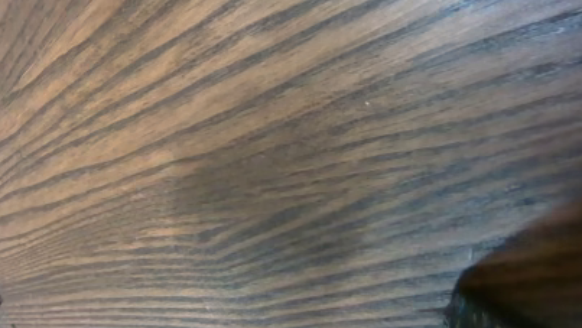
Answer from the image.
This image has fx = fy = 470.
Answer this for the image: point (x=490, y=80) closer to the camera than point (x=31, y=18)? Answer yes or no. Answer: Yes.
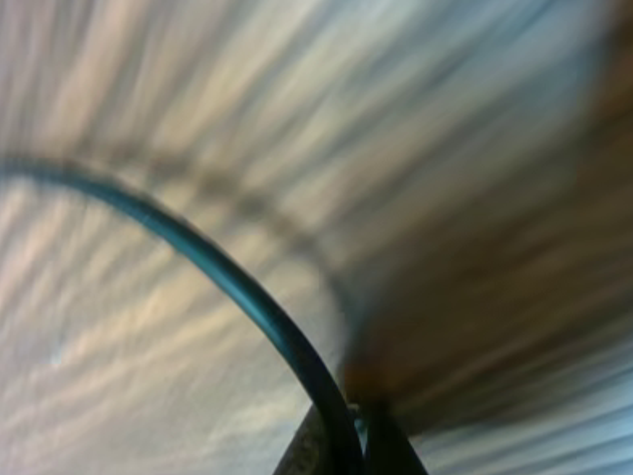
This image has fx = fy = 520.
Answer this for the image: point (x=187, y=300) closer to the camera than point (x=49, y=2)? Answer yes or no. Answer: No.
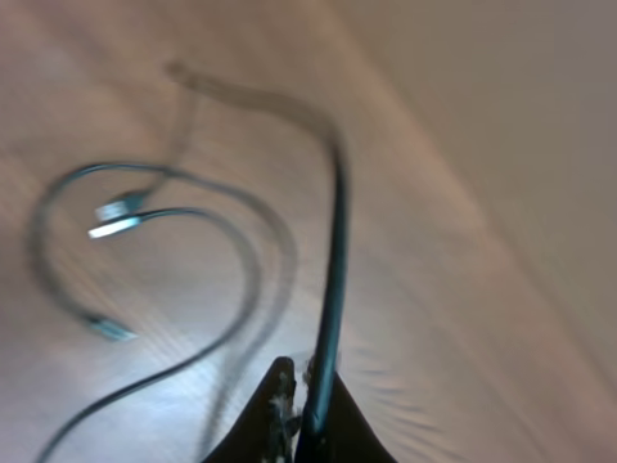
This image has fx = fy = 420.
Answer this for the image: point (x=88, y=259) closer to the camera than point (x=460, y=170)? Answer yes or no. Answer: Yes.
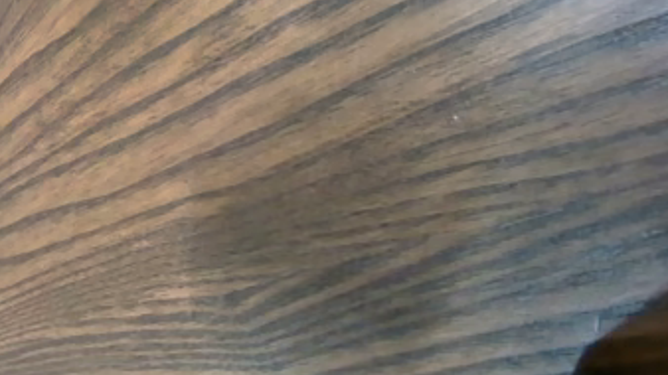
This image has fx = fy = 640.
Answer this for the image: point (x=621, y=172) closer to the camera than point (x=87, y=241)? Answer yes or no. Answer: Yes.
